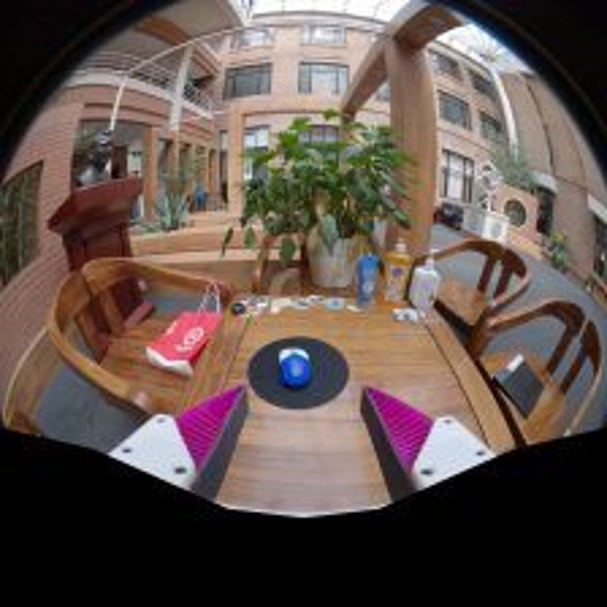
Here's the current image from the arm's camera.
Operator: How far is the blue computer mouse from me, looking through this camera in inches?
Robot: 17.6 inches.
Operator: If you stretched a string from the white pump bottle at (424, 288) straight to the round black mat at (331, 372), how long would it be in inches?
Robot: My estimate is 16.8 inches.
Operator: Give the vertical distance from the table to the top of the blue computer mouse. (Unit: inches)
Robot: Its top is 1.8 inches up.
